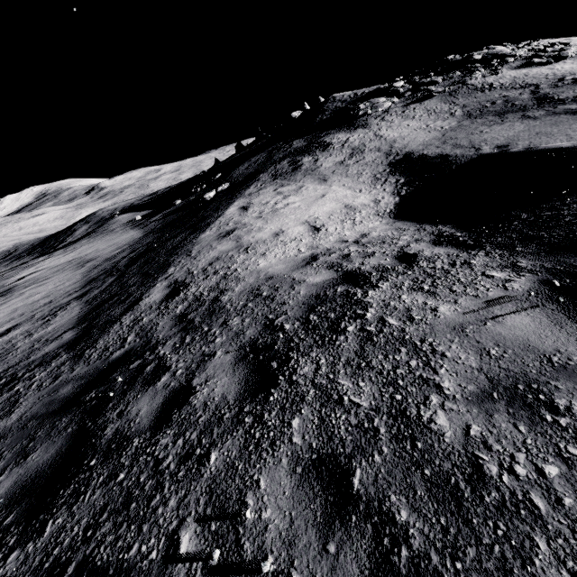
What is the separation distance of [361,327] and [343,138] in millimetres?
18877

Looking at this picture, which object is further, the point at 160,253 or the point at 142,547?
the point at 160,253

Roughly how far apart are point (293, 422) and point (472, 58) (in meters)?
31.8

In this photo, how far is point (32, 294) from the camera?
11695 millimetres

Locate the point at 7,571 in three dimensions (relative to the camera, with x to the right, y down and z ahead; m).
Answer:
(-2.07, 2.08, 2.12)

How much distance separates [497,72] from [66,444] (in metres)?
29.2

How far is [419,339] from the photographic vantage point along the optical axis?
109 inches

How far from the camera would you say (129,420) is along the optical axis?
125 inches

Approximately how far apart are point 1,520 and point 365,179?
42.2ft

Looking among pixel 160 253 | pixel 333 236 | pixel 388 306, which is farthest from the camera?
pixel 160 253

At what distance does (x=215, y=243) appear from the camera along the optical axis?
8.52 metres

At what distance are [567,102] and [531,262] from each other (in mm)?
15256

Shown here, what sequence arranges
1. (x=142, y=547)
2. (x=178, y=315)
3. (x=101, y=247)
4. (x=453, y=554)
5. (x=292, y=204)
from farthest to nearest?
1. (x=101, y=247)
2. (x=292, y=204)
3. (x=178, y=315)
4. (x=142, y=547)
5. (x=453, y=554)

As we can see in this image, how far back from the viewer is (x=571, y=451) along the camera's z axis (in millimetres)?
1611

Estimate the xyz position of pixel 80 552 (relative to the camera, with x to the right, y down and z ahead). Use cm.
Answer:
(-148, 188, 206)

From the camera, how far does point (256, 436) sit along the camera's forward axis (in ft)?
7.91

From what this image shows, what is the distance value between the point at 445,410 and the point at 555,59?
2937 centimetres

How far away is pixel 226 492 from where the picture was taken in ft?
6.79

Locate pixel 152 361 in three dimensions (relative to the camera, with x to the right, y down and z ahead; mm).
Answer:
(-1973, 1068, 4195)

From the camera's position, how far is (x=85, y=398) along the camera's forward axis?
13.0 ft

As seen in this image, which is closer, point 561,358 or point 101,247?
point 561,358

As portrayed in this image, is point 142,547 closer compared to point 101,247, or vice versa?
point 142,547

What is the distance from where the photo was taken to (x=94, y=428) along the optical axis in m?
3.28
